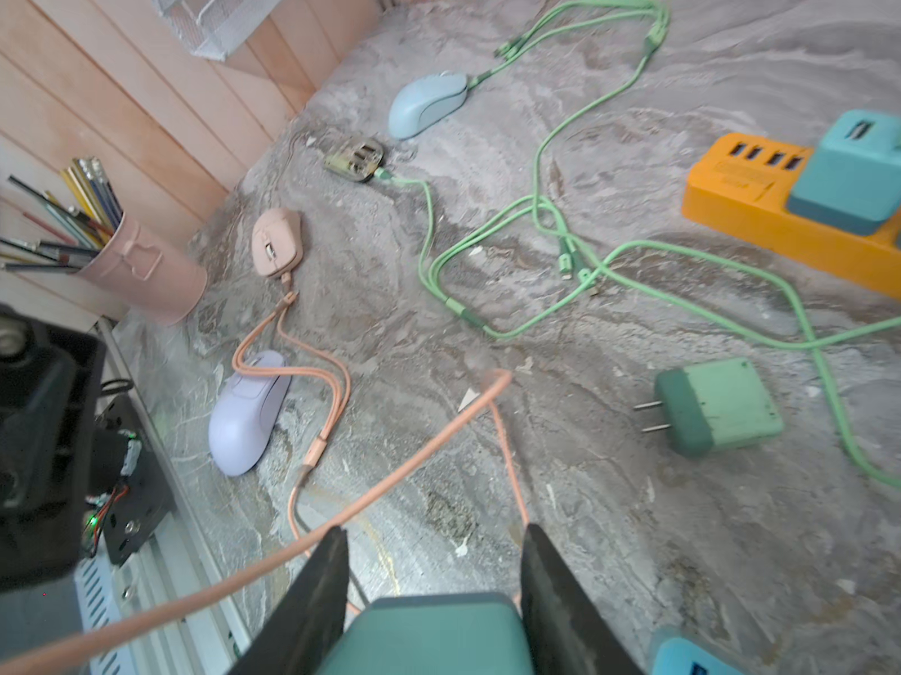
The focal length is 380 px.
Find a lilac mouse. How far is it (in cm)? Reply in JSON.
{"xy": [249, 409], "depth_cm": 33.4}
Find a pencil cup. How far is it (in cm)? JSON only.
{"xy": [145, 275], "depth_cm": 45.6}
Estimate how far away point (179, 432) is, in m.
0.410
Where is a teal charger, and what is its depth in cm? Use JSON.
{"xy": [433, 631], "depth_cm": 7.4}
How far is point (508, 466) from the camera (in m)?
0.253
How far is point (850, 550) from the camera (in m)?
0.175
